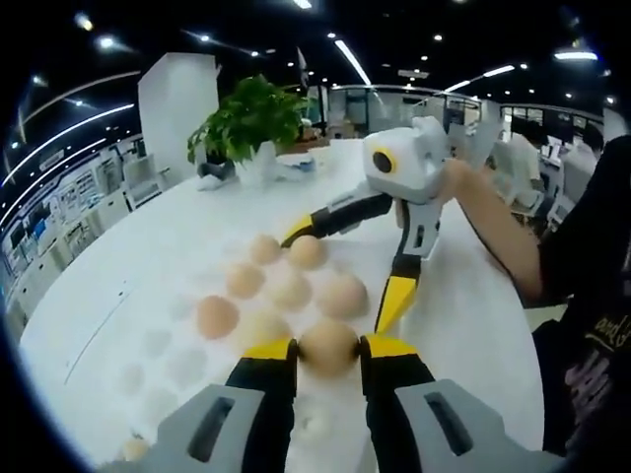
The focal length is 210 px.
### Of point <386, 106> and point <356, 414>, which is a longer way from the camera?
point <386, 106>

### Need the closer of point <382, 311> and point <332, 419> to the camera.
point <332, 419>

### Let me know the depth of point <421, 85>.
405.2 cm

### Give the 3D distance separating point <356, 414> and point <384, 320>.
7.0 cm

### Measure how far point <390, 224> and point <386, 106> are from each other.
576.6 cm

